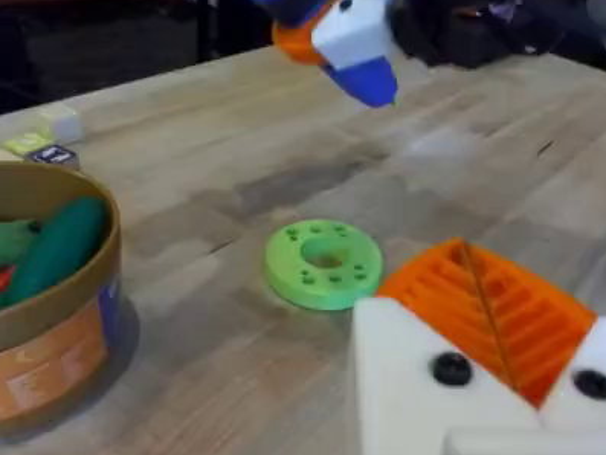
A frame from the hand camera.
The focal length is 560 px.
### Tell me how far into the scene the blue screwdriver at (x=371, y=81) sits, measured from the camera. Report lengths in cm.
approx. 38 centimetres

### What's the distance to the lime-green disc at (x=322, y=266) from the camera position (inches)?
approx. 17 inches

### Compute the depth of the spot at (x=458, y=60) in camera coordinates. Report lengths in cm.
approx. 82 centimetres

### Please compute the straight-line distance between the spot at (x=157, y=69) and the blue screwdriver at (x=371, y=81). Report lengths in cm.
approx. 250 centimetres

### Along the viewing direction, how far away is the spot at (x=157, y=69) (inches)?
approx. 106 inches

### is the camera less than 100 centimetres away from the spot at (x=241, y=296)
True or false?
true

